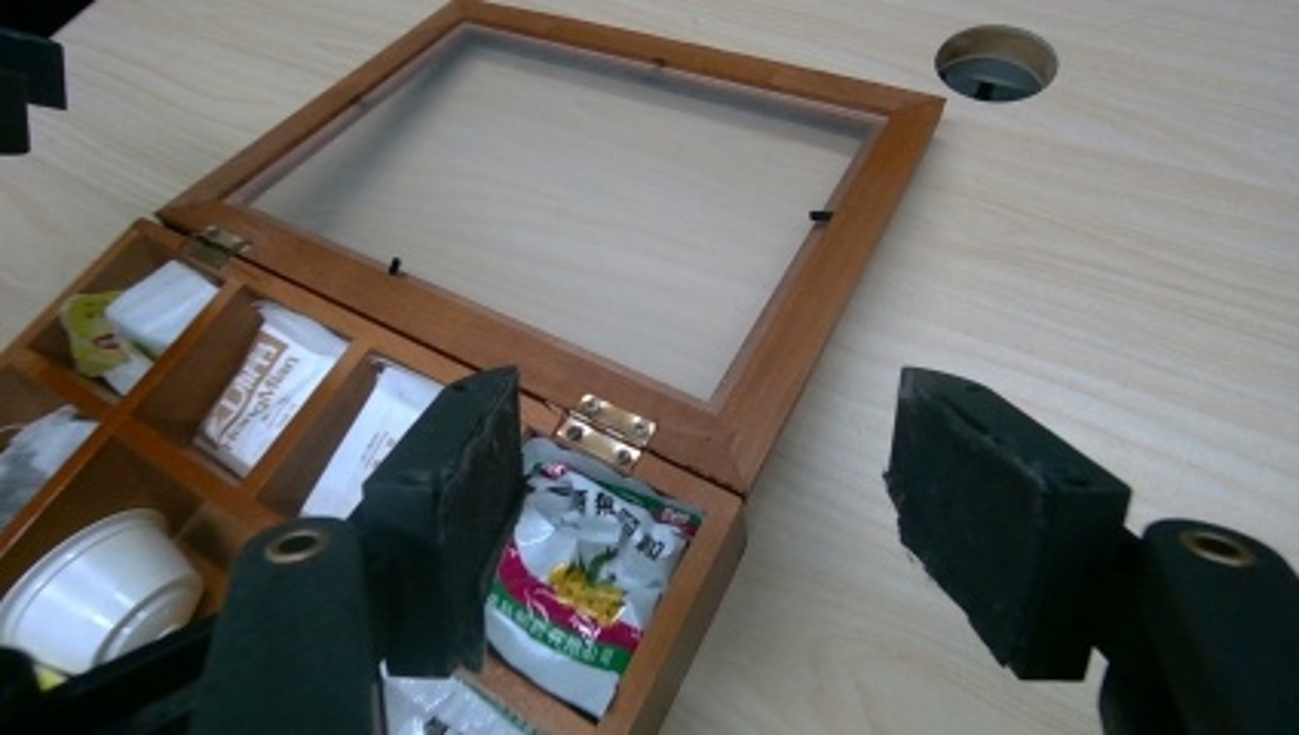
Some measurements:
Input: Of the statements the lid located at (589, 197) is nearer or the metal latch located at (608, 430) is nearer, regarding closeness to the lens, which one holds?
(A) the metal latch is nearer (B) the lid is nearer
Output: A
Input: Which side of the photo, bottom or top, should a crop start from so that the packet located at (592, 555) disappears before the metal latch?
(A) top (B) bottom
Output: B
